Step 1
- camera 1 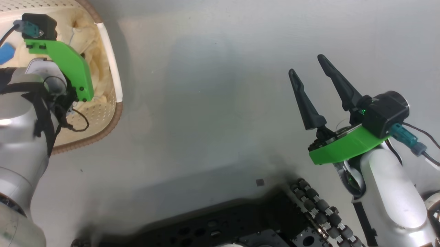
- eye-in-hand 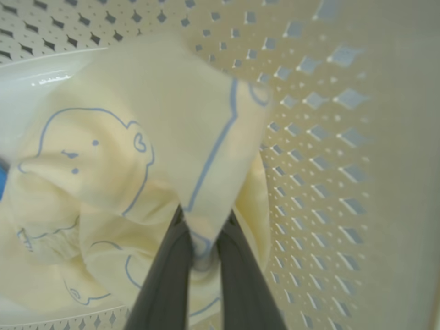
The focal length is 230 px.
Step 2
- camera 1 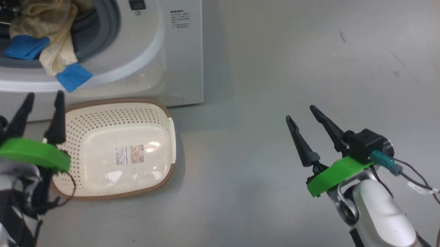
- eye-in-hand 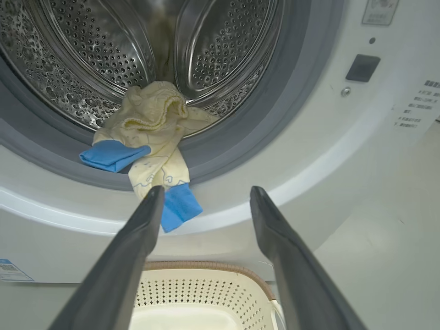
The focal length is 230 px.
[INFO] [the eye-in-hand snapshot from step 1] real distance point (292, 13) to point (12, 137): 21.9 cm.
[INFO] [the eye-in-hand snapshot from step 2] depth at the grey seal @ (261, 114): 22.7 cm.
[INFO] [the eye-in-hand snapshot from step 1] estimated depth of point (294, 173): 19.1 cm.
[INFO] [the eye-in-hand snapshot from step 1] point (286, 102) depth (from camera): 18.0 cm.
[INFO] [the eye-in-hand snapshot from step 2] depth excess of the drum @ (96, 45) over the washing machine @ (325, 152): 21.9 cm.
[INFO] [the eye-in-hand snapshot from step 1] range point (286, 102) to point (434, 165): 18.9 cm.
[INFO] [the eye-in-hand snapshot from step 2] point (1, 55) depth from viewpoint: 22.0 cm.
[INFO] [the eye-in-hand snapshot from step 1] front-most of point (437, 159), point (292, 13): Point (292, 13).
